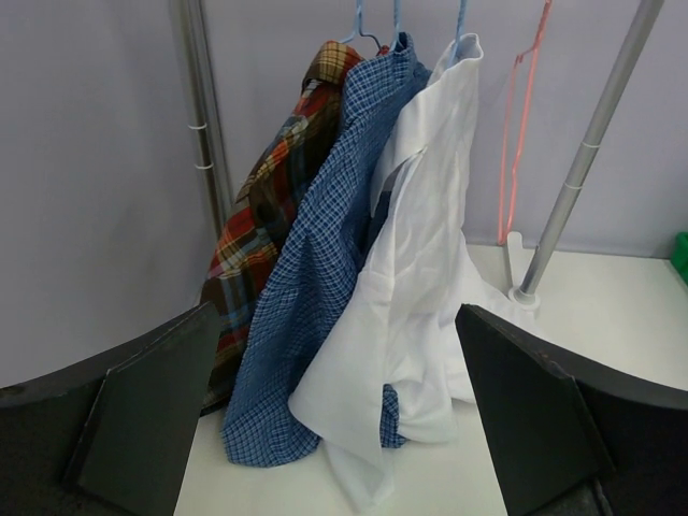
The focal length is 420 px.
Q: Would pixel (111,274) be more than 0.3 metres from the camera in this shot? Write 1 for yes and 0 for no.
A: 1
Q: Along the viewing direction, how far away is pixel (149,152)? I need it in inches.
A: Roughly 21.7 inches.
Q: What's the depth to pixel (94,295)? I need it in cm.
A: Roughly 46.1 centimetres.
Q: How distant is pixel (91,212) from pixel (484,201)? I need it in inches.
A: Roughly 26.0 inches.
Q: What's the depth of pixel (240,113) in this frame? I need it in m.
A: Roughly 0.735 metres.
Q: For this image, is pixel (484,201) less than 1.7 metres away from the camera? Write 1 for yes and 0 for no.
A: 1
